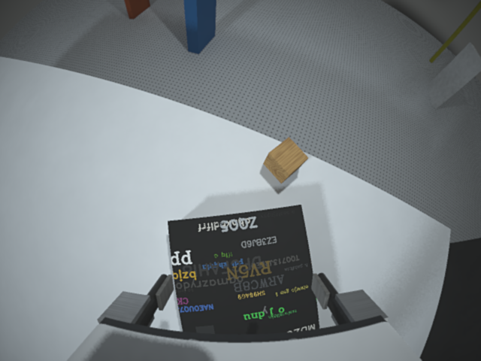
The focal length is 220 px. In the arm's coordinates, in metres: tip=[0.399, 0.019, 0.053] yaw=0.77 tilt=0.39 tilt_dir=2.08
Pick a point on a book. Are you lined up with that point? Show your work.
Book: pixel (243, 272)
Going straight down, the gripper lands at: (231, 268)
Gap right in the picture ≈ 0.014 m
Gap up in the picture ≈ -0.005 m
Picture right, in the arm's axes = (cos(yaw), sin(yaw)) = (cos(0.77), sin(0.77)) = (0.718, 0.696)
Picture up, in the arm's axes = (-sin(yaw), cos(yaw)) = (-0.696, 0.718)
Move = gap right × picture right + gap up × picture up = 0.014 × (0.718, 0.696) + (-0.005) × (-0.696, 0.718) = (0.014, 0.006) m
Target = tip + move = (0.399, 0.019) + (0.014, 0.006) = (0.413, 0.025) m
Length of the move = √(0.014² + 0.006²) = 0.015 m
Lined up (within 0.02 m)? 0.015 < 0.02, so yes
